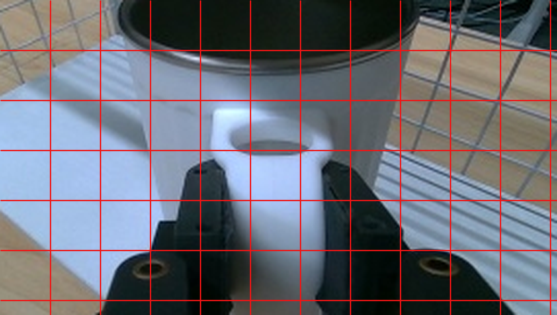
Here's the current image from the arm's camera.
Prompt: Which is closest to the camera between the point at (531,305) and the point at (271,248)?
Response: the point at (271,248)

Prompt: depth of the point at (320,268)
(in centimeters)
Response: roughly 8.3 centimetres

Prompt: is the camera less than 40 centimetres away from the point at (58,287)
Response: yep

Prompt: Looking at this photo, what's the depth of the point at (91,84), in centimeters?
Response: roughly 28.7 centimetres

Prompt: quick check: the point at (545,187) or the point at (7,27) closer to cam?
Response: the point at (545,187)

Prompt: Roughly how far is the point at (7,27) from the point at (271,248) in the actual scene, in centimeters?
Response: roughly 39.0 centimetres

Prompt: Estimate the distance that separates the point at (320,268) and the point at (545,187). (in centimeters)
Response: roughly 21.8 centimetres

